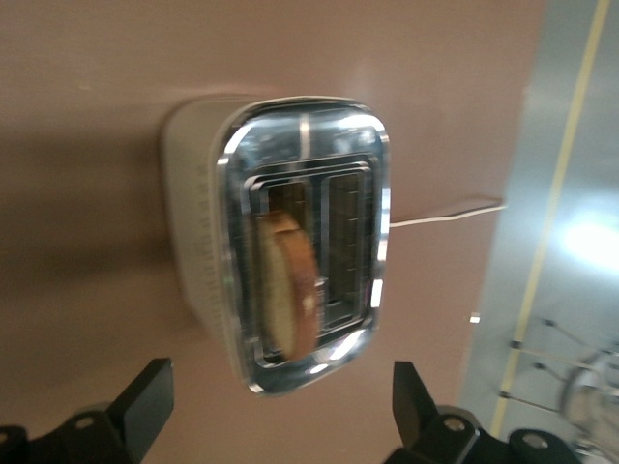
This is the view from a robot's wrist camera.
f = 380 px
What is the true 3D distance from the point at column 34, row 98 to the point at column 168, row 184? Answer: The direct distance between the point at column 34, row 98 and the point at column 168, row 184 works out to 13.0 cm.
How far off is the point at column 12, row 294 from the point at column 200, row 55? Answer: A string stretched from the point at column 200, row 55 to the point at column 12, row 294 would measure 29.7 cm.
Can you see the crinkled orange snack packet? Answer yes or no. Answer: no
Tell me the distance between the point at column 34, row 266 and the bread at pixel column 288, row 281. Answer: The vector from the point at column 34, row 266 to the bread at pixel column 288, row 281 has a length of 27.2 cm.
